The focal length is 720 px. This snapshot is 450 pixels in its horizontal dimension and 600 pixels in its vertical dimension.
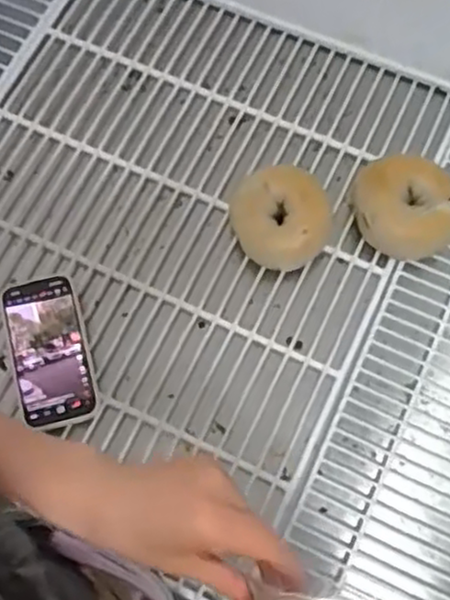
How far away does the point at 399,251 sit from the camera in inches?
29.22

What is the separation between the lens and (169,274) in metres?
0.746

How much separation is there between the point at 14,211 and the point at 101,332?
0.168 meters

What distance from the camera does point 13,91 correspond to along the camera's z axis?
0.805 meters

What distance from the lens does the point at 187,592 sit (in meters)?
0.632

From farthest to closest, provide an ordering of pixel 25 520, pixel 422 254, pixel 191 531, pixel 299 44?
pixel 299 44 → pixel 422 254 → pixel 25 520 → pixel 191 531

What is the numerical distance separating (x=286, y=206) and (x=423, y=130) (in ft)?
0.657

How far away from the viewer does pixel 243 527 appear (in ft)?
1.186

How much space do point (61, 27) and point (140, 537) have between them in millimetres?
653

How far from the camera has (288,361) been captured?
714 mm

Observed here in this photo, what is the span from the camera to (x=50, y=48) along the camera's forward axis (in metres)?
0.835

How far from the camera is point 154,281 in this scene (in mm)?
741

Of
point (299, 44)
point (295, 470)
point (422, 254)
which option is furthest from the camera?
point (299, 44)

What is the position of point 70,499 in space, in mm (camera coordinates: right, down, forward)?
(-83, 107, 382)

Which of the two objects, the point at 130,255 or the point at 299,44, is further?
the point at 299,44

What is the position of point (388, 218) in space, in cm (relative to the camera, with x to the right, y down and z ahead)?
(16.3, -8.1, 72.4)

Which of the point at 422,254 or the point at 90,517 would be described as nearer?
the point at 90,517

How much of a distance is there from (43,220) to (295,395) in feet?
1.060

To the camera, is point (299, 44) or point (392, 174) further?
point (299, 44)

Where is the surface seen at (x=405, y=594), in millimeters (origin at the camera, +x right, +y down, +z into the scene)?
(163, 266, 640)

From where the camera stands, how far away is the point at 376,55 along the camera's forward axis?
797 mm

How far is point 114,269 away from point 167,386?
0.138 m

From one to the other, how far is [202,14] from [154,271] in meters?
0.327
